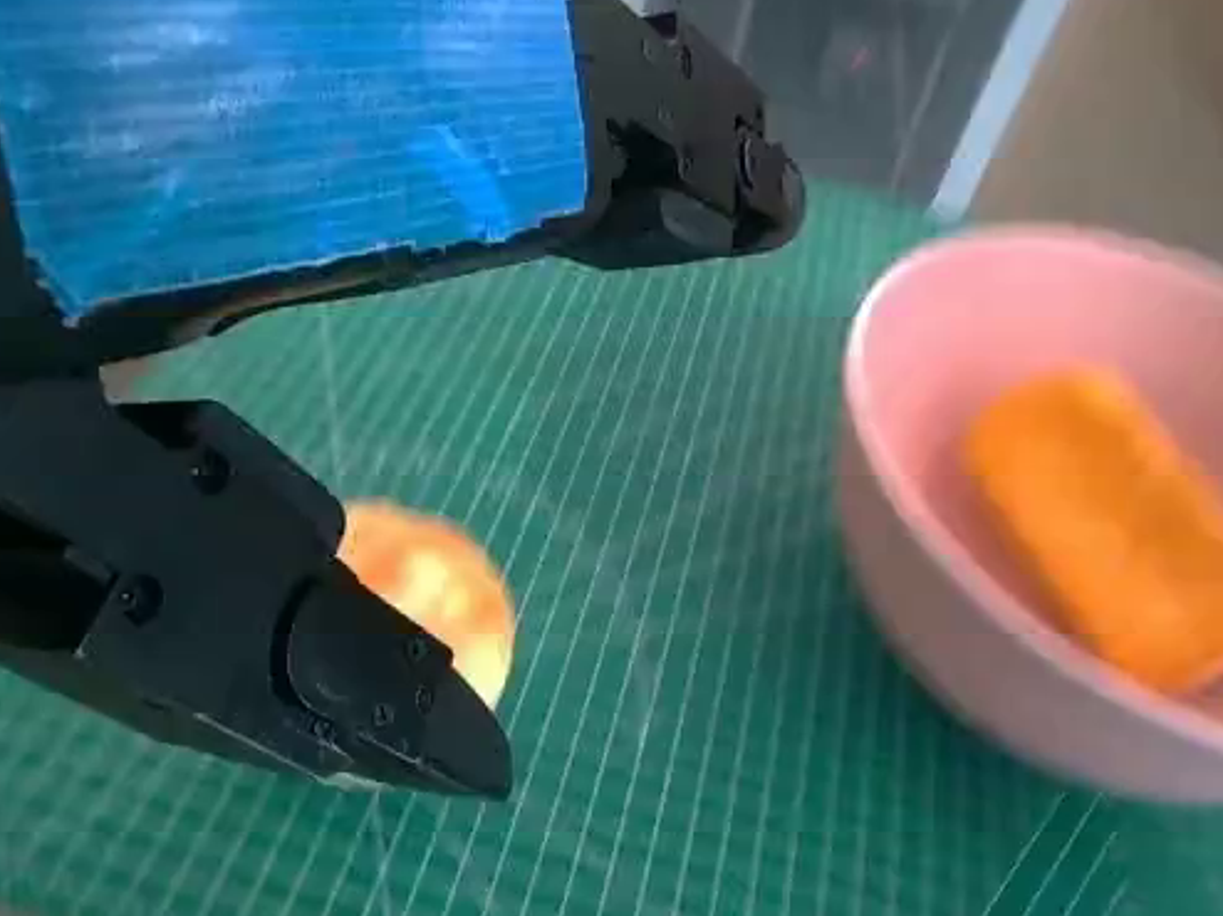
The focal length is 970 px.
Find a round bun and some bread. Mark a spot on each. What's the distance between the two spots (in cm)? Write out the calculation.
Round bun: pixel (422, 563), depth ≈ 26.8 cm
Bread: pixel (1152, 568), depth ≈ 29.4 cm
Offset in the image plane ≈ 21.8 cm
Depth offset = 29.4 - 26.8 = 2.6 cm
Straight-line distance = √(offset in the image plane² + depth offset²) = √(21.8² + 2.6²) = 22.0 cm
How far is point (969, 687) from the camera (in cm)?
24.6
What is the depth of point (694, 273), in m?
0.454
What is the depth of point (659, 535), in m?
0.346
